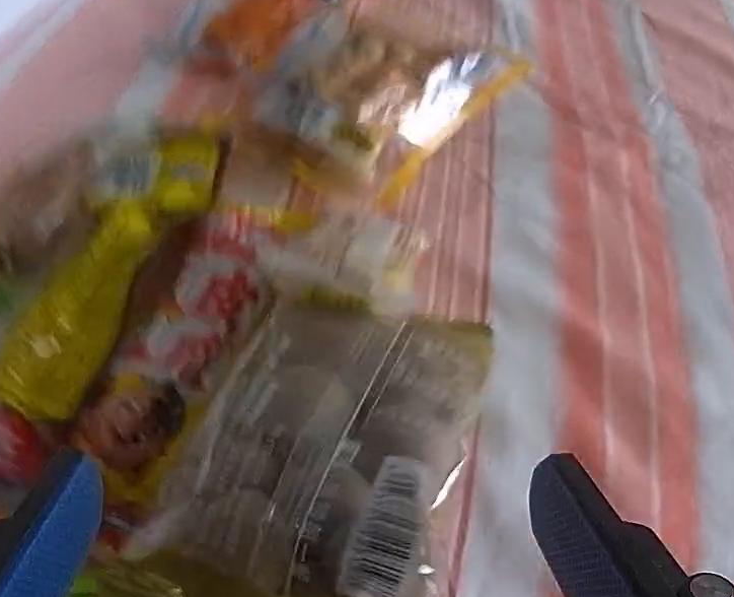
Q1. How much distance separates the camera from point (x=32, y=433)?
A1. about 6.1 in

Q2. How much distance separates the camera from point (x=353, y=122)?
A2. about 8.8 in

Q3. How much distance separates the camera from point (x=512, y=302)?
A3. about 7.9 in

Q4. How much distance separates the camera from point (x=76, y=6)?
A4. about 13.0 in

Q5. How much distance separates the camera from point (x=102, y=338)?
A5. about 6.9 in

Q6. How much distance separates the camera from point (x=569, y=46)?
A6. about 11.8 in

